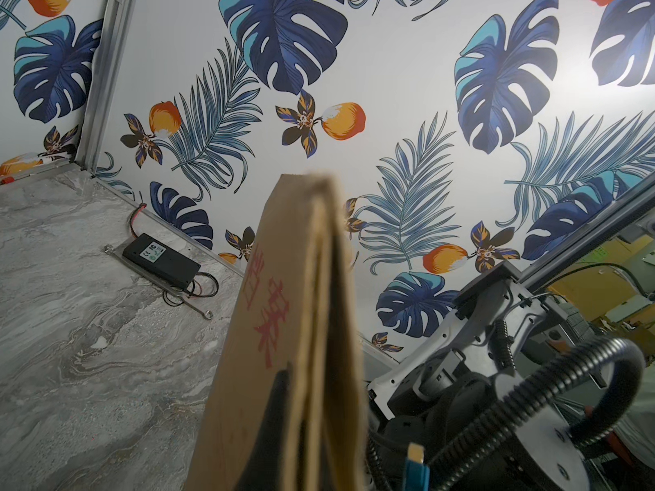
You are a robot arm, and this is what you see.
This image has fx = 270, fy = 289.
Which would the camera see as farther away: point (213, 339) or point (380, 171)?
point (380, 171)

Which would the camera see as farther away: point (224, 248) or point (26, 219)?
point (224, 248)

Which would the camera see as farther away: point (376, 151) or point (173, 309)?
point (376, 151)

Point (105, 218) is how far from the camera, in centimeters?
54.1

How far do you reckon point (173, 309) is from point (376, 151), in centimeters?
51.1

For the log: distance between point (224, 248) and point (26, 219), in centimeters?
40.1

